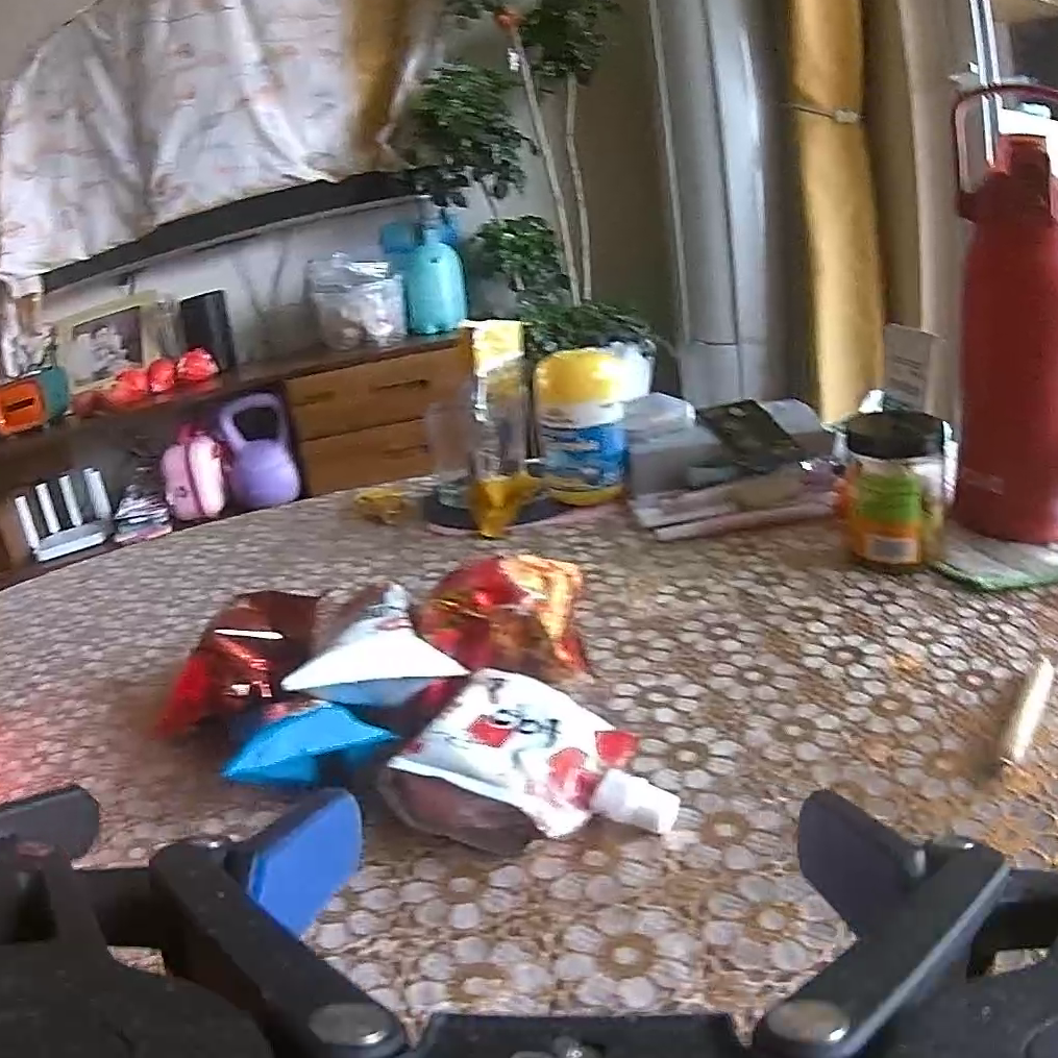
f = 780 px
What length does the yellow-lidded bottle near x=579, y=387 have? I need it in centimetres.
It measures roughly 11.2 cm.
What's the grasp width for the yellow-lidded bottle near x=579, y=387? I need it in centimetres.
Close to 5.9 cm.
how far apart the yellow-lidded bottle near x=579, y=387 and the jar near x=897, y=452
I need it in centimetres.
Around 22.5 cm.
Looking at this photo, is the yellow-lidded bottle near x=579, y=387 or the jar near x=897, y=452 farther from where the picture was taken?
My answer is the yellow-lidded bottle.
